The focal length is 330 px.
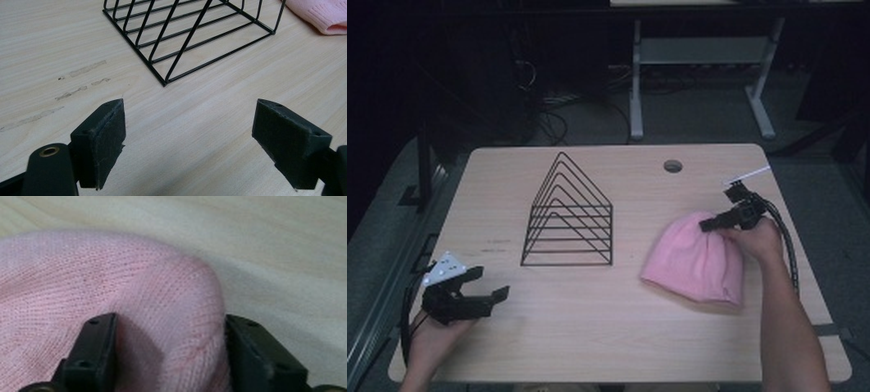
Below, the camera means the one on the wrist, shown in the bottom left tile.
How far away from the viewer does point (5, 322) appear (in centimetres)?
11.5

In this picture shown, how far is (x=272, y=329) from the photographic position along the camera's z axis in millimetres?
116

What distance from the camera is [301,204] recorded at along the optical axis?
0.130 meters

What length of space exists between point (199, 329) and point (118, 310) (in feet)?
0.089

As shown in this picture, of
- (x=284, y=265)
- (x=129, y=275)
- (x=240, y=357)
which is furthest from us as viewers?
(x=284, y=265)

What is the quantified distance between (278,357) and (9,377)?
84 millimetres

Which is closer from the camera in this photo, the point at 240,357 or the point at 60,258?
the point at 240,357

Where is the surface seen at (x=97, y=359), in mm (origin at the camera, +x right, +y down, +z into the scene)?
(-17, 15, 71)

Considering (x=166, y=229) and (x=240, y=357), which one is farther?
(x=166, y=229)

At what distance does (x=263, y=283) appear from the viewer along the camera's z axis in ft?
0.400

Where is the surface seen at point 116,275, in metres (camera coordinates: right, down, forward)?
(-0.019, -0.006, 0.105)

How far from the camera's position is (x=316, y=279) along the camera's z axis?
0.119m

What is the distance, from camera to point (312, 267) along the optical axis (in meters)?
0.121

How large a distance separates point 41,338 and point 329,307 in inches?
3.88

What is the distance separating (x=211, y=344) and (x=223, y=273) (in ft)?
0.161

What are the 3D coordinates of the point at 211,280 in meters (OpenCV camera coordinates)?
(0.011, -0.004, 0.095)

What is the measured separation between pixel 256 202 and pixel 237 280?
0.033 m

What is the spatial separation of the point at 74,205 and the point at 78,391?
0.111 metres

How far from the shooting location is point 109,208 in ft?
0.488

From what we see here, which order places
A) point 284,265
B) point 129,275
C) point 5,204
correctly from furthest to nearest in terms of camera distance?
point 5,204 > point 284,265 > point 129,275

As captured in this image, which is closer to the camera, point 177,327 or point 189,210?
point 177,327

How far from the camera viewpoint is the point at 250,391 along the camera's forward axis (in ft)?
0.251

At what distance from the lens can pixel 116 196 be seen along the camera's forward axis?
5.92 inches
